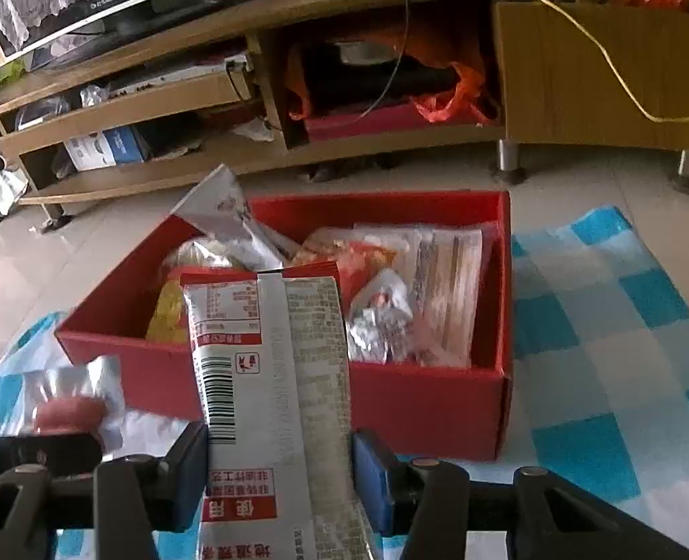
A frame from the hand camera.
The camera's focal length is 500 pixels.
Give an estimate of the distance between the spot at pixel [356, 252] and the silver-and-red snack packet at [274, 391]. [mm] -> Roughly 203mm
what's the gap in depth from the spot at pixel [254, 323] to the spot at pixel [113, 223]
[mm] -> Roughly 972mm
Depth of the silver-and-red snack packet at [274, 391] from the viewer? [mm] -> Roughly 136mm
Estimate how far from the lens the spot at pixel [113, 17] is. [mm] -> Roughly 1050mm
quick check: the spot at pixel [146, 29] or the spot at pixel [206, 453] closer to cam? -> The spot at pixel [206, 453]
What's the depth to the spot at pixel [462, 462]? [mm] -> Roughly 261mm
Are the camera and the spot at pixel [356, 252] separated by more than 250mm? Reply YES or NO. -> YES
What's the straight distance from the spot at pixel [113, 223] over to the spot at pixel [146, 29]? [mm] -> Roughly 474mm
